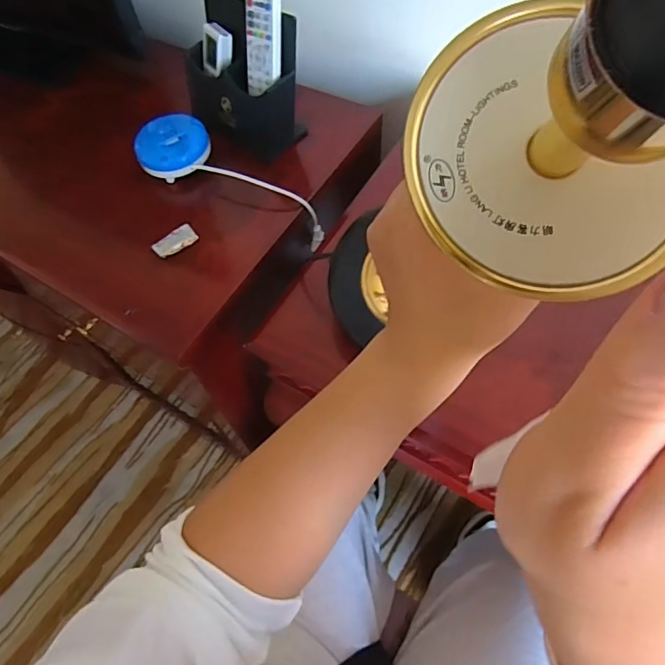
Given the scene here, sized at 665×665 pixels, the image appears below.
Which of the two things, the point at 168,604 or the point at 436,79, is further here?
the point at 168,604

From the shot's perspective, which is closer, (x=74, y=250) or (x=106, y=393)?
(x=74, y=250)

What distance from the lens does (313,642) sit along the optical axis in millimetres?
521

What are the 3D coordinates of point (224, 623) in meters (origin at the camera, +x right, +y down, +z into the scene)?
(-0.063, 0.168, 0.269)

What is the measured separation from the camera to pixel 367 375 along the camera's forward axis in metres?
0.268

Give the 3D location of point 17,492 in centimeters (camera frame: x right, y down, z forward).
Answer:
(-83.2, 42.2, 120.5)

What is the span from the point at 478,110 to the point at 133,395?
1308 mm

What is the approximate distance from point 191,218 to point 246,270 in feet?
0.429

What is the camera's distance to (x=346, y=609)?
0.569 m

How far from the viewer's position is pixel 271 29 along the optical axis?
59.2 cm

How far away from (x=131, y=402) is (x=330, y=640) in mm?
957

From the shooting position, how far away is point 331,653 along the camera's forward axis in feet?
1.697

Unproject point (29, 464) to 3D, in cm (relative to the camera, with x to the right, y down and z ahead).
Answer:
(-82.4, 35.9, 124.3)

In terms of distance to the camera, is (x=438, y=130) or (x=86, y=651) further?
(x=86, y=651)

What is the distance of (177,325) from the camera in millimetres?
558

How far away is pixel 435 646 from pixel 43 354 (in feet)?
4.335

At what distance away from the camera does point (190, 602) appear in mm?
264

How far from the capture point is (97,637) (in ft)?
0.792

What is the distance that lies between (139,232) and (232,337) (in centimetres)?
19.2

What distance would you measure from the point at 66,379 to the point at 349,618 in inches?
44.98

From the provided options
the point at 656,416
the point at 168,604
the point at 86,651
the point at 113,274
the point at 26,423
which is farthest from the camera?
the point at 26,423

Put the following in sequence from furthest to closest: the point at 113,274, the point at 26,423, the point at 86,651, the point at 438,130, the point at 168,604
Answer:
1. the point at 26,423
2. the point at 113,274
3. the point at 168,604
4. the point at 86,651
5. the point at 438,130

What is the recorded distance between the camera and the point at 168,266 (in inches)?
24.12
